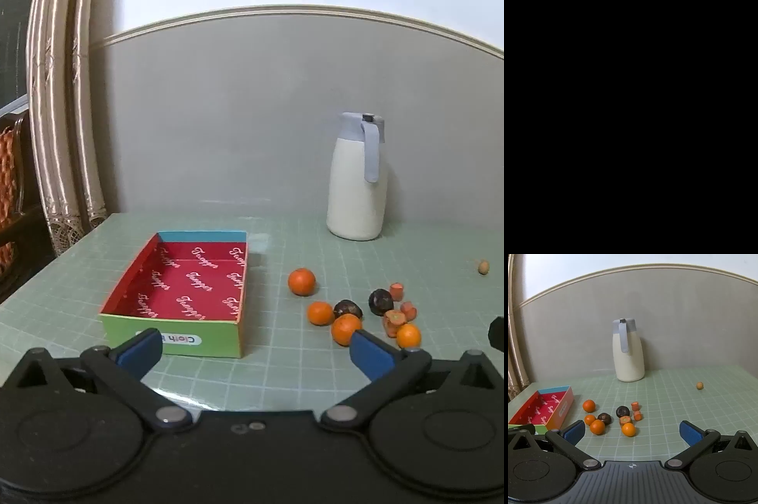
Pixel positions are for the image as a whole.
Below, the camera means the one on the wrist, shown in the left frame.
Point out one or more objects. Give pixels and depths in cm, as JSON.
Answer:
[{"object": "small tan ball", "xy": [483, 266], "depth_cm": 44.5}, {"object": "white jug", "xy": [358, 178], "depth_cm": 52.7}, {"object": "open box", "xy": [187, 289], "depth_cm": 43.8}]

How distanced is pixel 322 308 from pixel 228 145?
506mm

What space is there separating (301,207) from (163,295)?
0.45 m

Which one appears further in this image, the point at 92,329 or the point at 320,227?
the point at 320,227

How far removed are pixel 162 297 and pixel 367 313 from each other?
0.30 metres

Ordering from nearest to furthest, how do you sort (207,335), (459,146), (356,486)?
(356,486) < (207,335) < (459,146)

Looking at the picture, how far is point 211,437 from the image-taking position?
2.02 inches

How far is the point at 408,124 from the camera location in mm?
592

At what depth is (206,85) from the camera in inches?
25.09

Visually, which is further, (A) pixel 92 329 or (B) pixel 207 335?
(A) pixel 92 329

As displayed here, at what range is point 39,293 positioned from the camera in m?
0.42

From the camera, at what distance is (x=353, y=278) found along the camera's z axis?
464mm

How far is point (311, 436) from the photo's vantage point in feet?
0.17

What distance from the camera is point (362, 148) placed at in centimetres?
49.9

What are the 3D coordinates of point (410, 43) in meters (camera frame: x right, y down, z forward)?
(0.387, -0.523, 0.494)

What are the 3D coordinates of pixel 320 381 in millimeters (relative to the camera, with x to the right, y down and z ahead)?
(73, 138, 281)

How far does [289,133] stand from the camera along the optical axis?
66.1cm

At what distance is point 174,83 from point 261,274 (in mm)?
550
